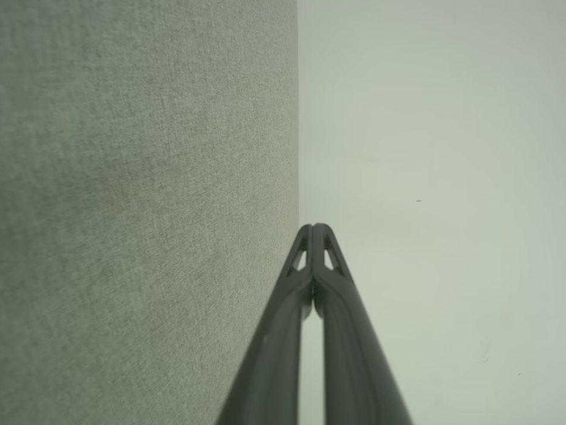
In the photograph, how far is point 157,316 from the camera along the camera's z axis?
0.459 ft

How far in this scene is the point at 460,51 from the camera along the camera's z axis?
1.163 ft

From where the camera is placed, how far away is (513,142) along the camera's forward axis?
37.0cm

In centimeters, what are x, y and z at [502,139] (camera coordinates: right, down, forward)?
(30.5, -10.1, 37.2)

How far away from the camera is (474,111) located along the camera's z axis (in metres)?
0.369

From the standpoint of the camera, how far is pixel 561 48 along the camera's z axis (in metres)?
0.316

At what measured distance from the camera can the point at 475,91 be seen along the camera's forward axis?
0.362 m

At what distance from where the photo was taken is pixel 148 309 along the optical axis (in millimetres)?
135

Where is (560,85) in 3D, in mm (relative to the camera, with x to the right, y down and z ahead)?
(358, -164, 328)

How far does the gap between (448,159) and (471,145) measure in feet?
0.117

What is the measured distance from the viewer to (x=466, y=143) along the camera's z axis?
1.262 ft

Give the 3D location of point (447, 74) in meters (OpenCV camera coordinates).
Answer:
(0.221, -0.187, 0.366)

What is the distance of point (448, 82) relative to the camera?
14.46 inches
